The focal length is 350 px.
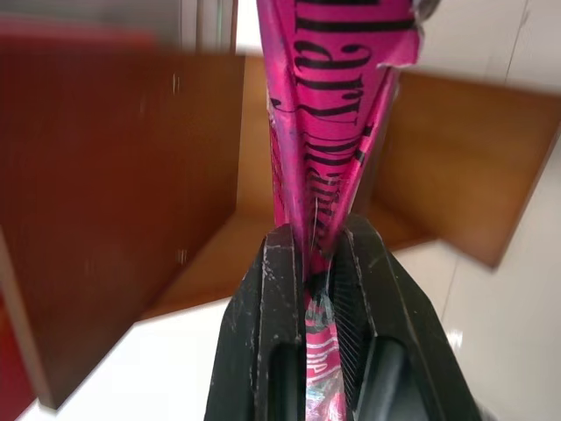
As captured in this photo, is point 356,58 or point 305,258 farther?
point 305,258

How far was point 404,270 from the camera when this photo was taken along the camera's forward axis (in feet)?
0.229

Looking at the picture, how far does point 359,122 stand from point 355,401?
5.4 centimetres

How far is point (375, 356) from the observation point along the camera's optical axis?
0.061 m

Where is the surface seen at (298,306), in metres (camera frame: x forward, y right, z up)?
(0.064, 0.003, -0.017)

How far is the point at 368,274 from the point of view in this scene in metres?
0.068

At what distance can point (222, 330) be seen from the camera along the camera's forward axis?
0.064 metres

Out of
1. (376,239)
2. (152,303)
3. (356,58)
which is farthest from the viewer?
(152,303)

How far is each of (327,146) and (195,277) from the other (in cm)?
26.4

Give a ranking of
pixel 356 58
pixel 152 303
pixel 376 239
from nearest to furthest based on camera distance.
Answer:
pixel 356 58, pixel 376 239, pixel 152 303

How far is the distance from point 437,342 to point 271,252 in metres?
0.036

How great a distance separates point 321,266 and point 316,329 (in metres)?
0.022

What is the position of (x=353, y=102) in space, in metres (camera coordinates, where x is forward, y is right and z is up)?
(0.060, 0.013, 0.019)

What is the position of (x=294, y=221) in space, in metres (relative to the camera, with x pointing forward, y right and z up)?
(0.077, 0.003, -0.002)

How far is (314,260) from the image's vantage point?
81mm

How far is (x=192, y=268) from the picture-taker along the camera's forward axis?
1.034 feet

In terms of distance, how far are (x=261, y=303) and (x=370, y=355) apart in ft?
0.071

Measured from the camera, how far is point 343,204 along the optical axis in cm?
7.3

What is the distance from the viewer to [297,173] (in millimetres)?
70

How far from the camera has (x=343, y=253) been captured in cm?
7.5

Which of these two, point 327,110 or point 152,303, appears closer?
point 327,110

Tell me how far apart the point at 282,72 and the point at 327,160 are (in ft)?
0.059
